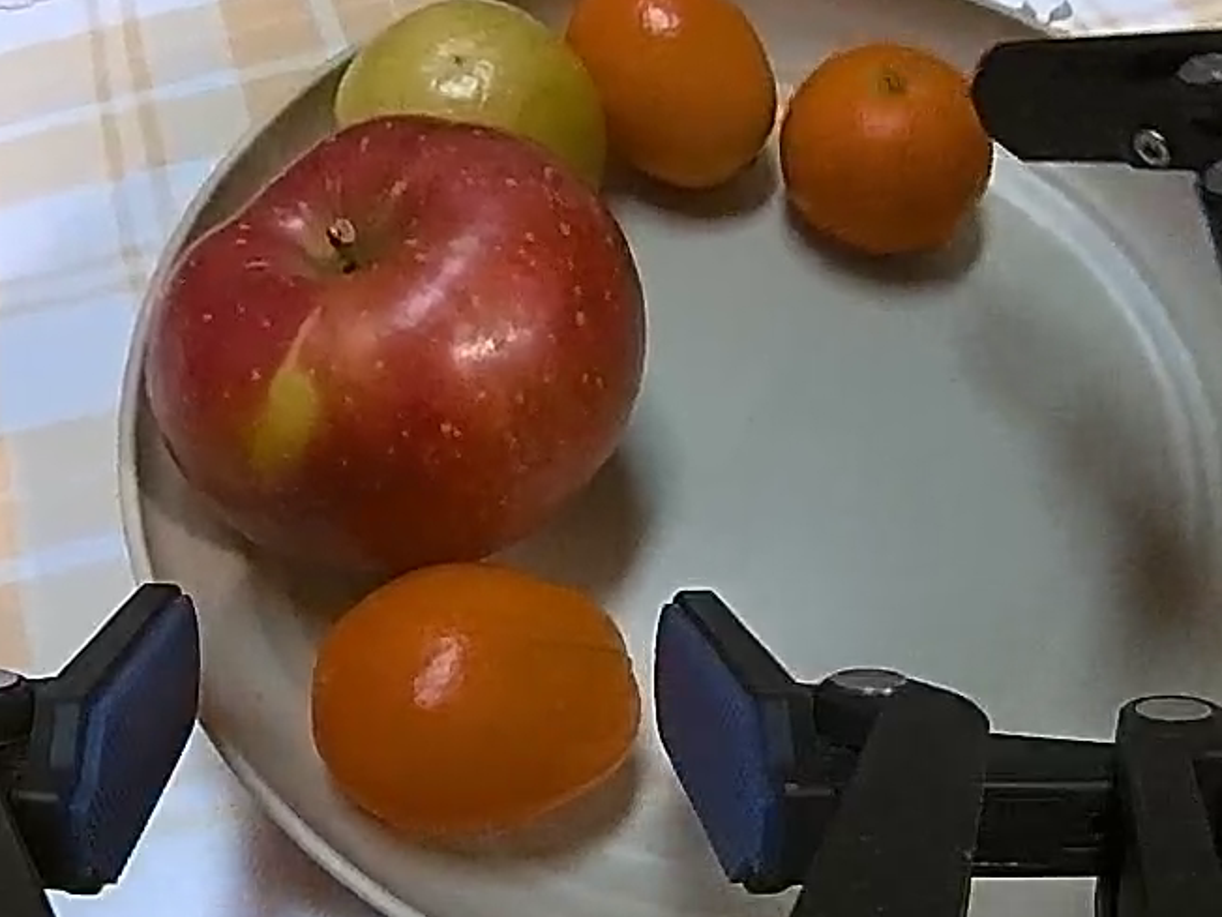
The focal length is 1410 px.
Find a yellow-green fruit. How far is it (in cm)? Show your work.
Position in the image: (473, 79)
Edge pixels: (358, 50), (601, 108)
Size in the image = √((601 - 358)² + (108 - 50)²) = 250 px
True size ≈ 4.2 cm
Distance from the camera = focal length × true size / size in the image = 1410 × 4.2 / 250 = 23.7 cm
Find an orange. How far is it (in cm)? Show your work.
Position in the image: (473, 698)
Edge pixels: (316, 752), (626, 649)
Size in the image = √((626 - 316)² + (752 - 649)²) = 327 px
True size ≈ 4.2 cm
Distance from the camera = focal length × true size / size in the image = 1410 × 4.2 / 327 = 18.1 cm
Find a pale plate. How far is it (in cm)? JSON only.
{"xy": [1106, 520], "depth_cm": 20.8}
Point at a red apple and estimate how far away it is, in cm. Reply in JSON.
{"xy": [394, 332], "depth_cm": 17.2}
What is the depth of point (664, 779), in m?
0.189
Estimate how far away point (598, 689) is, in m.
0.175
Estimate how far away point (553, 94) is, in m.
0.227
